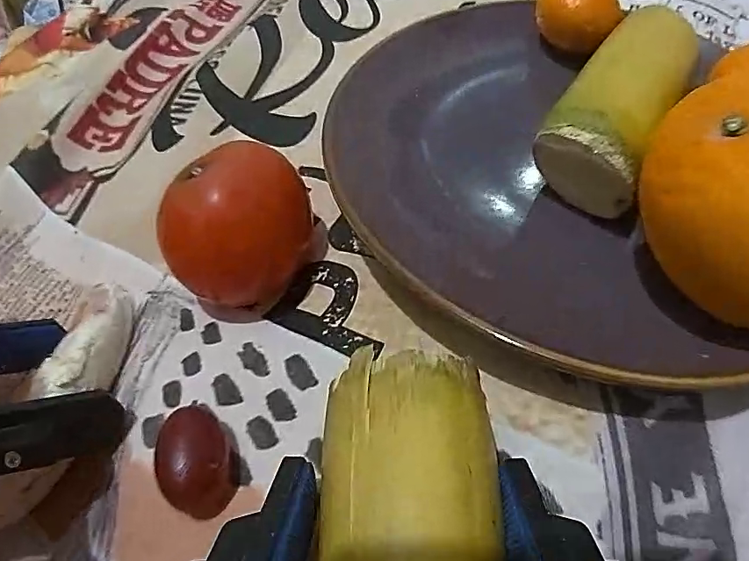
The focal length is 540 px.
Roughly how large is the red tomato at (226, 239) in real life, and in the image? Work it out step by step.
Real size ≈ 4.7 cm
Opposite edges: (184, 286), (292, 166)
Apparent size = √((292 - 184)² + (286 - 166)²) = 161 px
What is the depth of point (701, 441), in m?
0.12
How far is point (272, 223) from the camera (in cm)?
14.6
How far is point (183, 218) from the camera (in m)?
0.14
